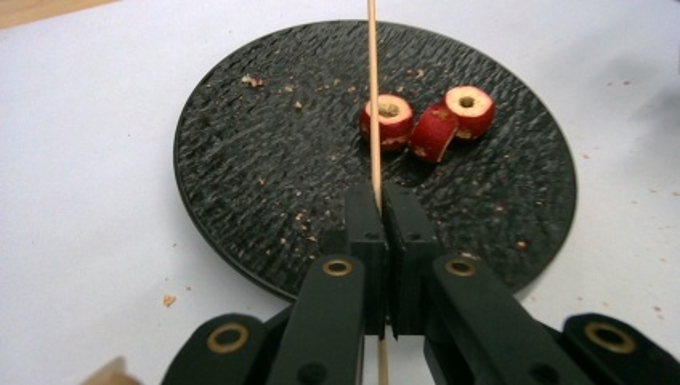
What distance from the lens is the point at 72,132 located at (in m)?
0.198

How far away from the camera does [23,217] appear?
0.542 ft

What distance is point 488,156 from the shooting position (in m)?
0.193

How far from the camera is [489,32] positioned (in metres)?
0.295

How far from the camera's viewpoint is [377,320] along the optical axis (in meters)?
0.077

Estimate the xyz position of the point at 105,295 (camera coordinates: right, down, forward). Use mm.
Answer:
(-100, 44, 147)

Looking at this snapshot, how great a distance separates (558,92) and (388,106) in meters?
0.151

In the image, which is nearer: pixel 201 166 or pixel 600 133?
pixel 201 166

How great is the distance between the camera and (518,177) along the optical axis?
18.1cm

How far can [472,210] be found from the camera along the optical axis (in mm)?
171

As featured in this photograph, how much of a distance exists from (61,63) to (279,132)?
167mm

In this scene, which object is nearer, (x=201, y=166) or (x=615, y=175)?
(x=201, y=166)

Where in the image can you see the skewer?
(372, 97)

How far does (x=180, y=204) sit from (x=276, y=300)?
7.1 cm

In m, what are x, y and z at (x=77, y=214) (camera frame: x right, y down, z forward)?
(-0.128, 0.010, 0.168)

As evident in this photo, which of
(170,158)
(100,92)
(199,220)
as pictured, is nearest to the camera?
(199,220)

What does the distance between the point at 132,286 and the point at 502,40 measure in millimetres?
313

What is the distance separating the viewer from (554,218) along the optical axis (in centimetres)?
16.1
